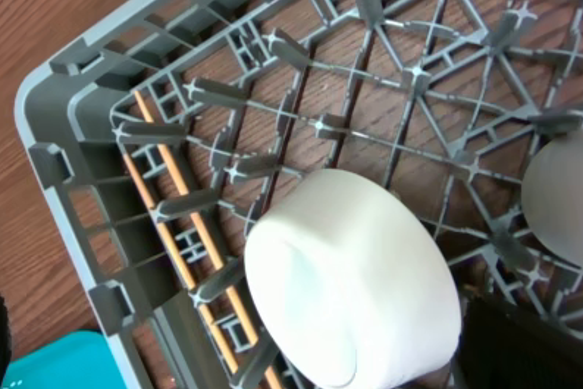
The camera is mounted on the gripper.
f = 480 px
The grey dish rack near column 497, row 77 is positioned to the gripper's right.
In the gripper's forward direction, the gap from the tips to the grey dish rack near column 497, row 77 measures 20.7 cm.
